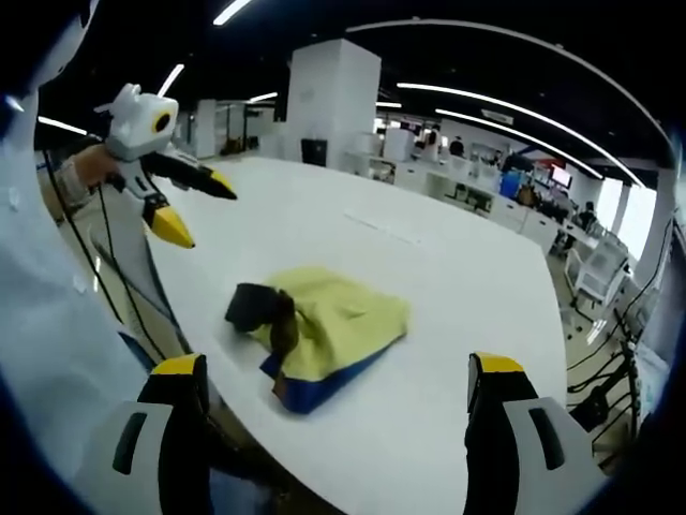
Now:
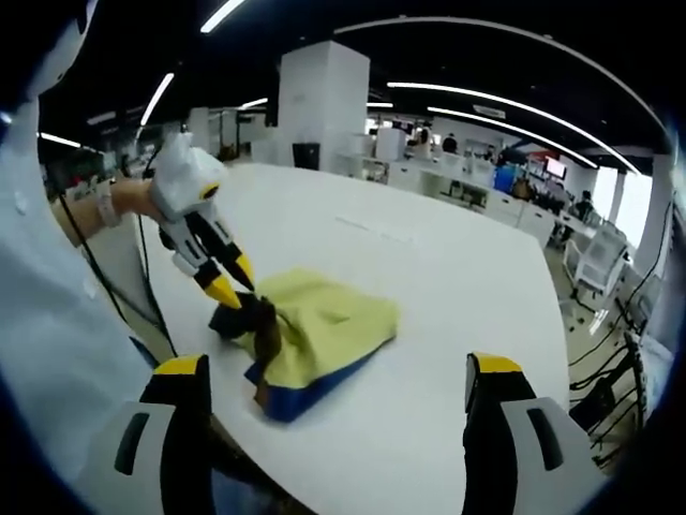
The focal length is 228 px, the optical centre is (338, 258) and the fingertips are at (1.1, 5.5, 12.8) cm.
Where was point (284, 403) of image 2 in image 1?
[301, 395]
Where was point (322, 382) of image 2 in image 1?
[338, 375]
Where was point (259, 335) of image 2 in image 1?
[276, 328]
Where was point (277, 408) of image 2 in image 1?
[294, 400]
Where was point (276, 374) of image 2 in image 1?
[293, 367]
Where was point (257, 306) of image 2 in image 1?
[275, 299]
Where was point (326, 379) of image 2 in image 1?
[342, 372]
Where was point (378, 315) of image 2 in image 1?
[391, 313]
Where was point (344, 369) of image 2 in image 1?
[359, 363]
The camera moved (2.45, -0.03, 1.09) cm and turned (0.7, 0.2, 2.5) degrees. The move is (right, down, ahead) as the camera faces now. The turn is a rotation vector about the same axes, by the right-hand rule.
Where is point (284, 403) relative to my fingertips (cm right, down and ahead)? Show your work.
Same point in image 1: (301, 395)
Lens distortion: too large to triangulate
Depth by eye ≈ 21.4 cm
Right of the camera ≈ -6.0 cm
Down from the camera ≈ 16.3 cm
From the fingertips = (right, down, depth) - fingertips = (-6.0, 16.3, 21.4) - (1.1, 5.5, 12.8) = (-7.1, 10.8, 8.6) cm
Between the fingers? no
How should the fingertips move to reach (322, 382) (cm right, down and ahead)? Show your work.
Same point in image 1: (338, 375)
Lens distortion: too large to triangulate
Depth by eye ≈ 23.0 cm
Right of the camera ≈ -1.8 cm
Down from the camera ≈ 14.0 cm
From the fingertips = (right, down, depth) - fingertips = (-1.8, 14.0, 23.0) - (1.1, 5.5, 12.8) = (-2.9, 8.5, 10.2) cm
Between the fingers? no
